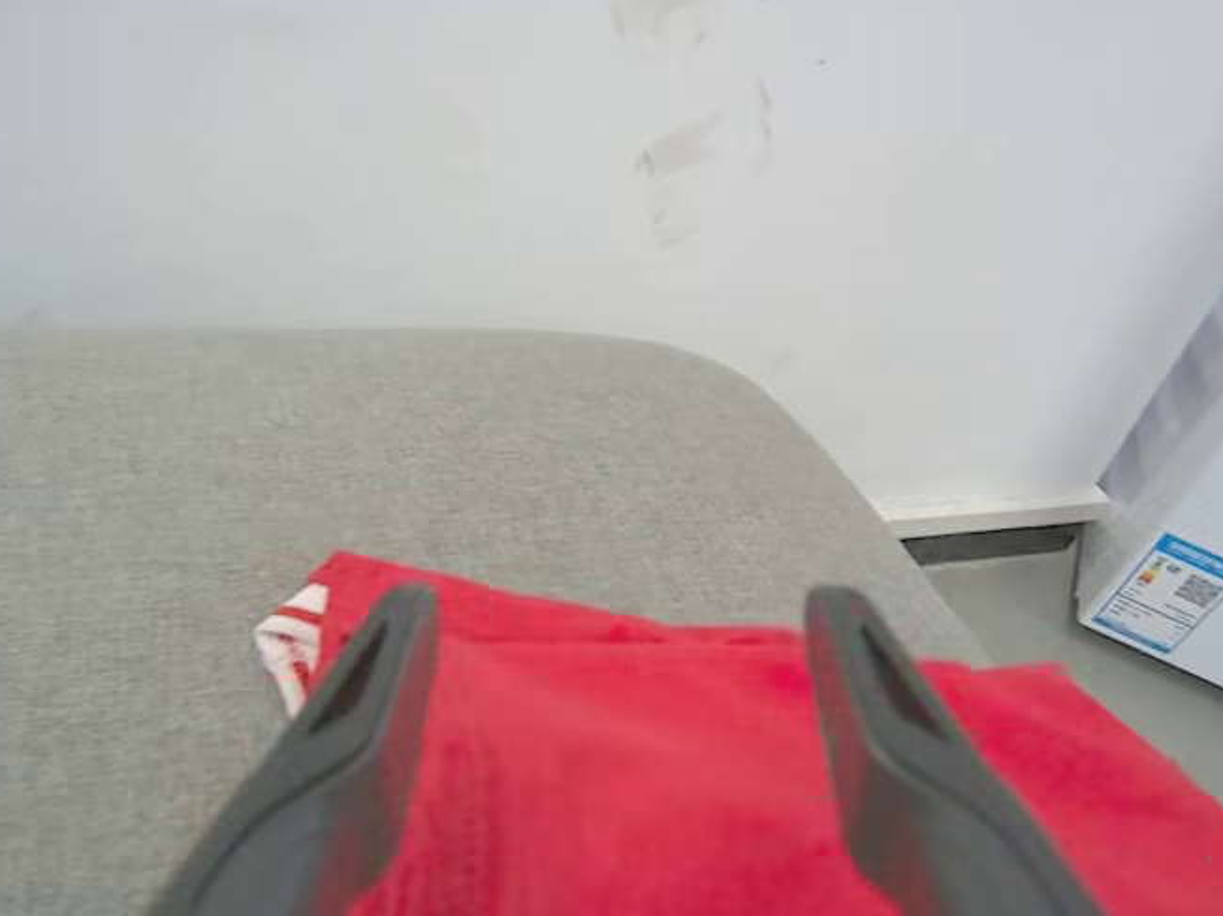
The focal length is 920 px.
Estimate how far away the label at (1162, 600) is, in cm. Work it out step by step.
Physical size ≈ 10.6 cm
Endpoints: (1129, 639), (1206, 552)
Apparent size = sqrt((1206 - 1129)^2 + (639 - 552)^2) = 116 px
Distance = focal length * physical size / apparent size = 920 * 10.6 / 116 = 84.1 cm
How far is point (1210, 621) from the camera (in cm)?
80.7
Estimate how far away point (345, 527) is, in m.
0.26
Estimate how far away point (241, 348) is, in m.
0.34
